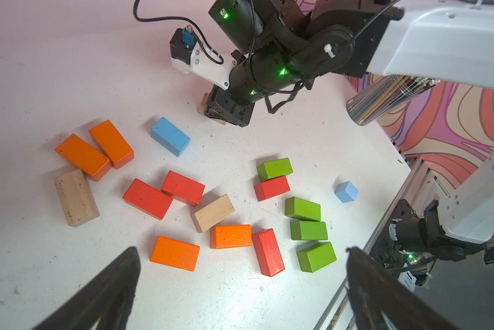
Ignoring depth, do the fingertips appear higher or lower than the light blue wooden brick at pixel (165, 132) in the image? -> Lower.
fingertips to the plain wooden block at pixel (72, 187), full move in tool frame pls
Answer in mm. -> left 209, down 78 and forward 145
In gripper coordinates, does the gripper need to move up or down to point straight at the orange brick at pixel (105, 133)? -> down
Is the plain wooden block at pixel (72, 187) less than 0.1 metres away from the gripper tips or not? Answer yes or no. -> No.
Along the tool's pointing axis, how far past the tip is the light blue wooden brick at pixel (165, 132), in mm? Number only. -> 246
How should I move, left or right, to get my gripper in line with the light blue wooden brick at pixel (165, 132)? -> left
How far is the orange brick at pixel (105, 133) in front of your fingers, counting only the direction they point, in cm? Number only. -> 20.9
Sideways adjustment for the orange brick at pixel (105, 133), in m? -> left 0.194
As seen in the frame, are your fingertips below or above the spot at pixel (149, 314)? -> Above.
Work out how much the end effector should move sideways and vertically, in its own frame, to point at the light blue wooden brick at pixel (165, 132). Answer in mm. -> left 121 and down 55
